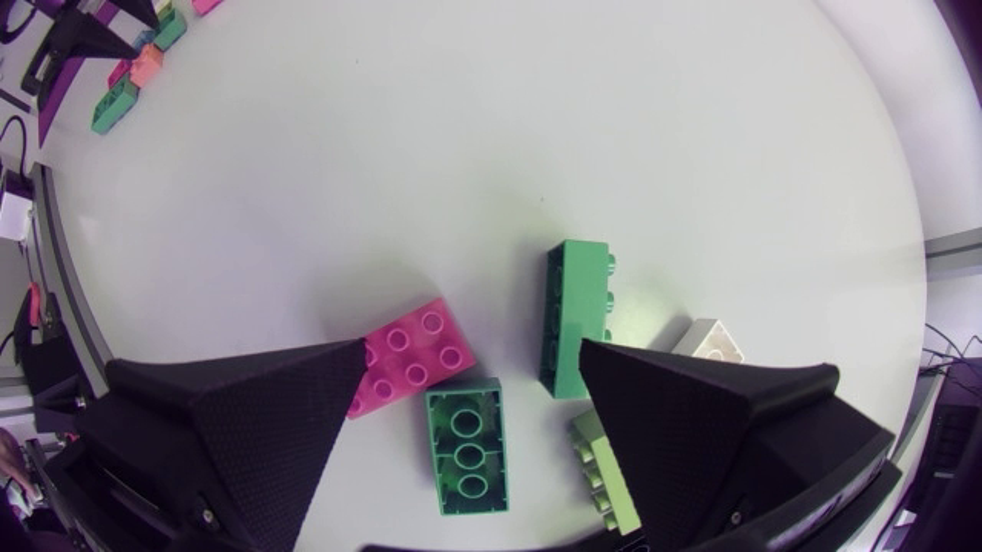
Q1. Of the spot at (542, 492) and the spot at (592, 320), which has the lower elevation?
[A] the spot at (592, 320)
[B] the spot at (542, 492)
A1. B

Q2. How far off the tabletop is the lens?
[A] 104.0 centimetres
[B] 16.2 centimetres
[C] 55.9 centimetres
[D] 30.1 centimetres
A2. B

